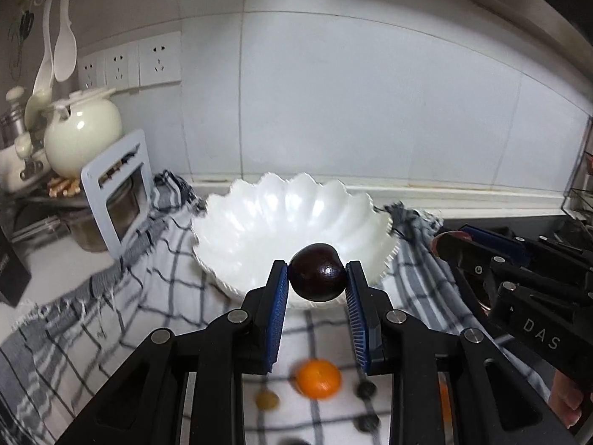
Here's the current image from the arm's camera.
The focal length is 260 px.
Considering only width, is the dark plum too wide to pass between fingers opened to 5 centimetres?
no
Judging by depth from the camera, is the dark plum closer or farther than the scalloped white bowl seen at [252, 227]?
closer
